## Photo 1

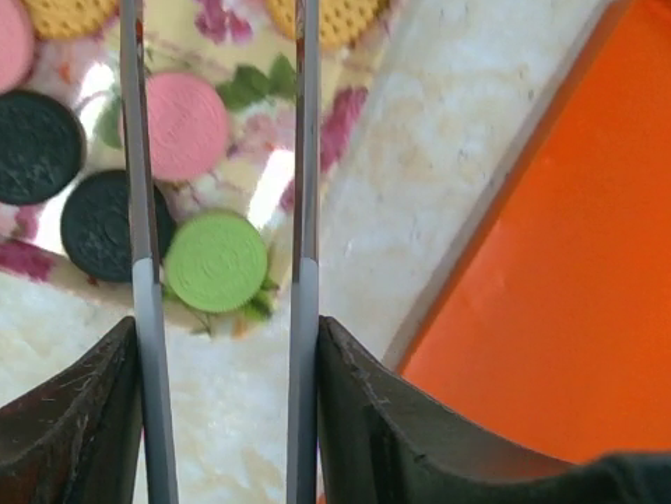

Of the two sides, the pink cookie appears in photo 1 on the left.
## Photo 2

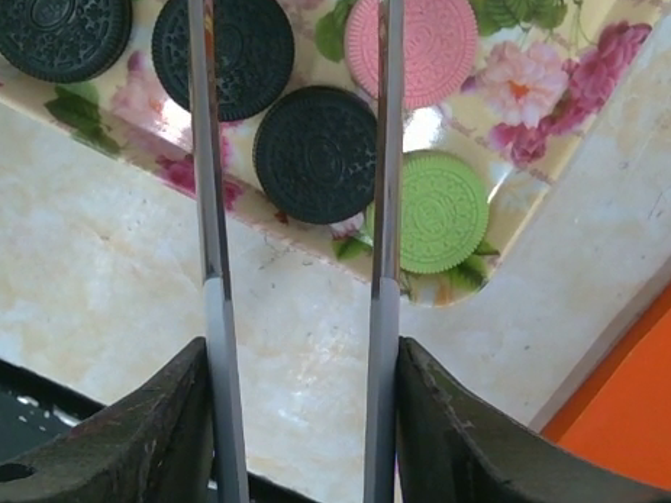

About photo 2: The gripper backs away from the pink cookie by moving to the left.
